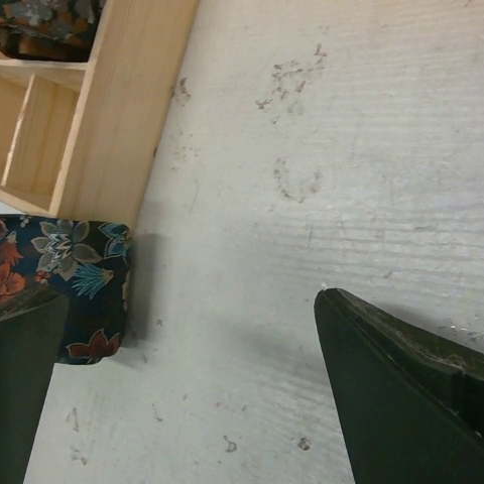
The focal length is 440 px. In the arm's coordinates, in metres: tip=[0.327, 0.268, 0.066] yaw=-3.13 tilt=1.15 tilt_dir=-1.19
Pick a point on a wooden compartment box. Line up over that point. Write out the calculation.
Wooden compartment box: pixel (53, 133)
Spot straight below the gripper: (274, 298)
Gap right in the picture: about -0.147 m
Gap up in the picture: about 0.108 m
Picture right, in the arm's axes = (cos(yaw), sin(yaw)) = (cos(-3.13), sin(-3.13)) = (-1.000, -0.012)
Picture up, in the arm's axes = (-sin(yaw), cos(yaw)) = (0.012, -1.000)
Move = gap right * picture right + gap up * picture up = -0.147 * (-1.000, -0.012) + 0.108 * (0.012, -1.000) = (0.148, -0.106) m
Target = tip + move = (0.327, 0.268) + (0.148, -0.106) = (0.475, 0.162) m
Length of the move = sqrt(0.148^2 + (-0.106)^2) = 0.182 m
Already lined up (within 0.02 m)? 0.182 >= 0.02, so no
